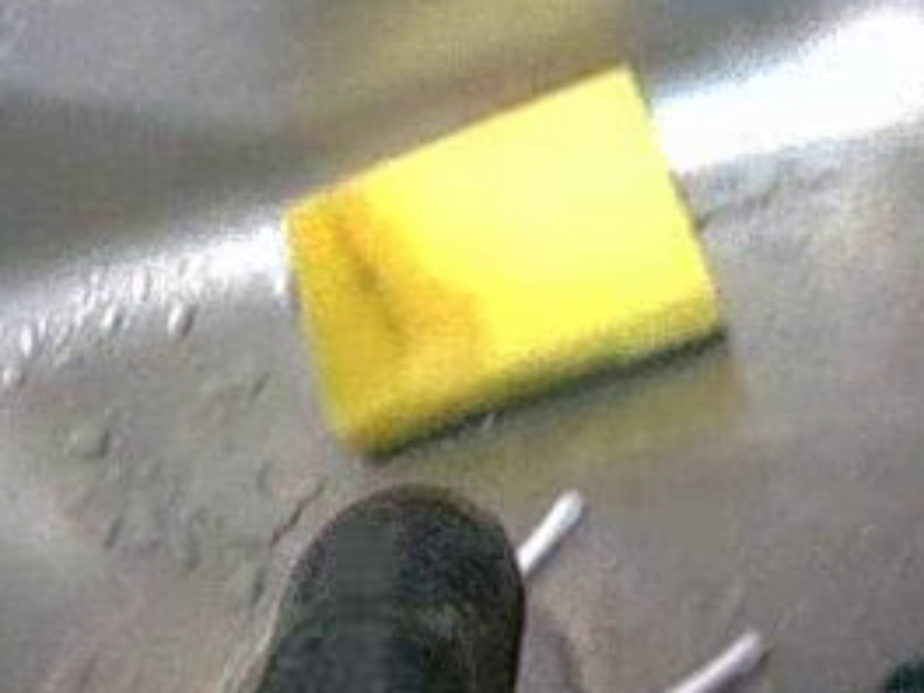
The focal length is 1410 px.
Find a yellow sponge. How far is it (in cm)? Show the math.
Pixel: (502, 260)
Edge pixels: (301, 328), (681, 196)
Size in pixels = sqrt((681 - 301)^2 + (328 - 196)^2) = 402 px
Physical size: about 9.0 cm
Distance = focal length * physical size / size in pixels = 1410 * 9.0 / 402 = 31.6 cm
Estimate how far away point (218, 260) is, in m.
0.335
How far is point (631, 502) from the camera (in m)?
0.300
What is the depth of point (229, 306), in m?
0.337
